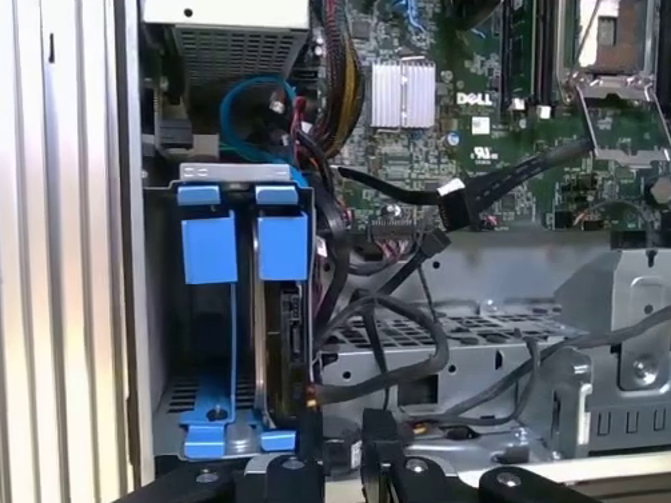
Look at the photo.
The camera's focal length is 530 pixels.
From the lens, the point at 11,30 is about 326 millimetres away.
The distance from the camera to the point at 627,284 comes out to 317 millimetres.
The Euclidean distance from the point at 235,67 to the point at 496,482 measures 208 millimetres.
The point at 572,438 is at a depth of 250 millimetres.
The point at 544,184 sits 392 millimetres from the camera.
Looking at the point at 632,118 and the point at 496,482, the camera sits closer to the point at 496,482.
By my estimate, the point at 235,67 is 248 millimetres from the camera.
